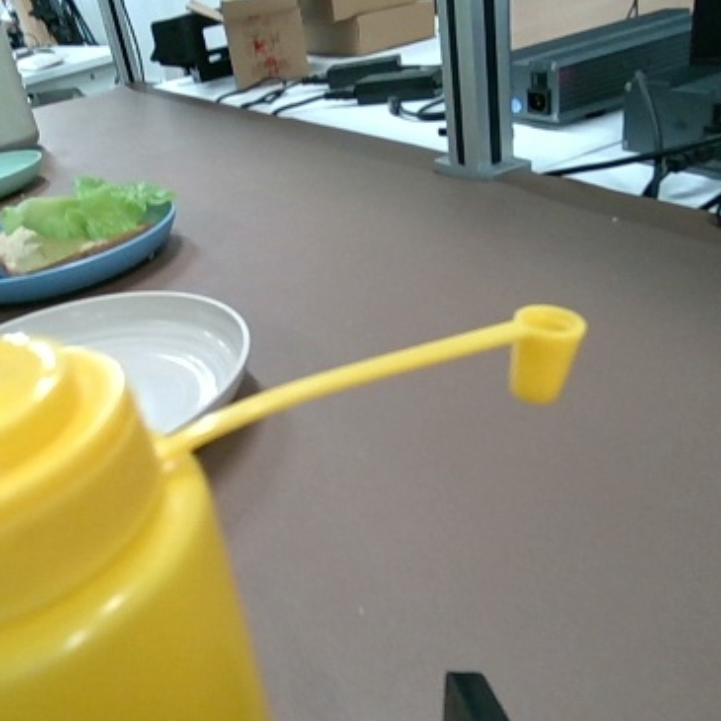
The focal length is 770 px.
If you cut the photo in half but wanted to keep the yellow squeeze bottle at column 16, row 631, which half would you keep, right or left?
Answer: left
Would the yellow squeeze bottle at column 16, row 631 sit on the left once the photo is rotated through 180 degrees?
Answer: no
